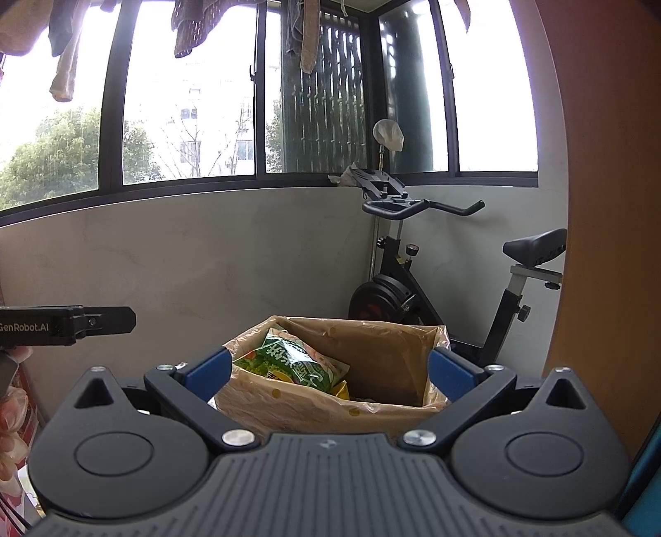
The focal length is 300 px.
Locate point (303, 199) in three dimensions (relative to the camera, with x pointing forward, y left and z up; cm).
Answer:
(142.5, 12.0, 35.1)

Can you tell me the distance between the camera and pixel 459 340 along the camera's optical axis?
1.061 m

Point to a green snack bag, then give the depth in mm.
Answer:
[291,365], 413 mm

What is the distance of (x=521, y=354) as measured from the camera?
1.083 meters

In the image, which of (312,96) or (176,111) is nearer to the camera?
(176,111)

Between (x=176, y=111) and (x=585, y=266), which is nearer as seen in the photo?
(x=585, y=266)

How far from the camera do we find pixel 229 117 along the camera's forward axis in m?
1.305

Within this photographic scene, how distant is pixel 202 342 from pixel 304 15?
129.2cm

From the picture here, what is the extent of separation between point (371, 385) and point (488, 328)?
0.953 metres

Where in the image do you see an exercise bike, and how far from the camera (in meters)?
(414, 287), 1.206 meters

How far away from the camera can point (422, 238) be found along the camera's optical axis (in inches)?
58.21

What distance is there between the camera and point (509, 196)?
105.5cm

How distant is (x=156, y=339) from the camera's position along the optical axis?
115.5 cm

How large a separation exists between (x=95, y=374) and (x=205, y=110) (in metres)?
1.508

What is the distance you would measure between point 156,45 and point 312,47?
102.1cm

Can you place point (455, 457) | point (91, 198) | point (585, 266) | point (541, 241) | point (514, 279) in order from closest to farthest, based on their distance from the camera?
point (455, 457) < point (585, 266) < point (541, 241) < point (514, 279) < point (91, 198)

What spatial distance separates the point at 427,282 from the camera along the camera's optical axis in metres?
1.496

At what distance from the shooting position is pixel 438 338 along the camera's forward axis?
0.428 metres

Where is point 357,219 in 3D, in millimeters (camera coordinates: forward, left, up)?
(1607, -145, 289)
